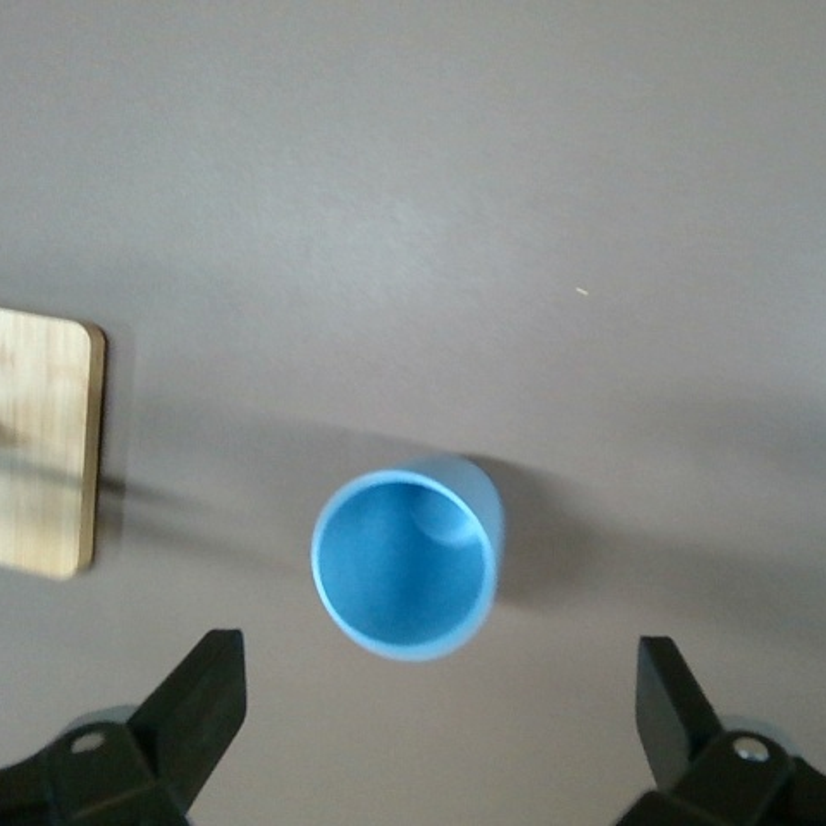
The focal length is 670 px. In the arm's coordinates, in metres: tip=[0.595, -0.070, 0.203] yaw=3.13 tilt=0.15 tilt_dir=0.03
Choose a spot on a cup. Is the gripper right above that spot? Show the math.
Cup: at (405, 563)
Where the gripper would land: (522, 496)
Error right in the picture ≈ -0.059 m
Error up in the picture ≈ -0.030 m
Picture right, in the arm's axes = (cos(yaw), sin(yaw)) = (cos(3.13), sin(3.13)) = (-1.000, 0.012)
Picture up, in the arm's axes = (-sin(yaw), cos(yaw)) = (-0.012, -1.000)
Move = error right · picture right + error up · picture up = -0.059 · (-1.000, 0.012) + (-0.030) · (-0.012, -1.000) = (0.059, 0.029) m
Target = tip + move = (0.595, -0.070) + (0.059, 0.029) = (0.654, -0.041) m
Length of the move = √(0.059² + 0.029²) = 0.066 m
Lined up (within 0.02 m)? 0.066 ≥ 0.02, so no
